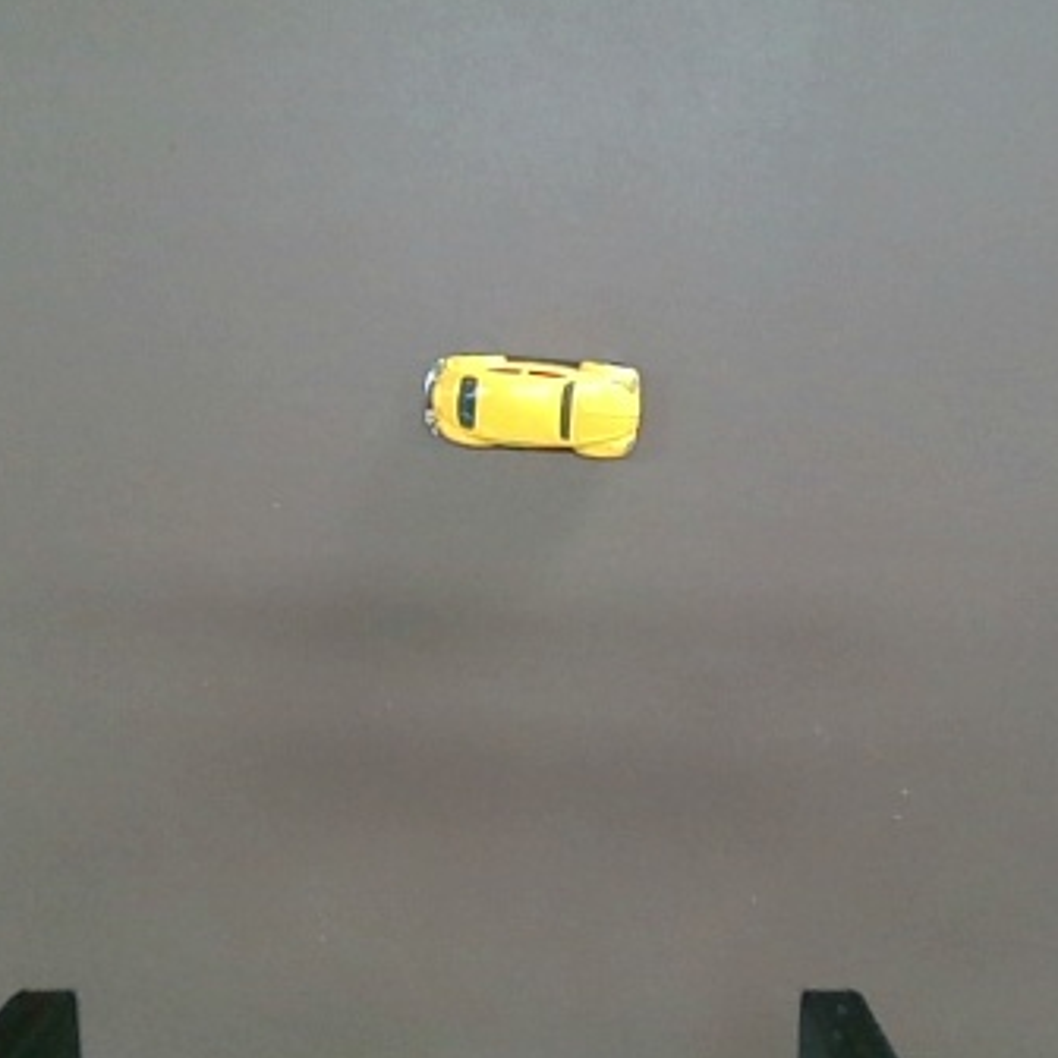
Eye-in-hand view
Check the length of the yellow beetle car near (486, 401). 0.11 m
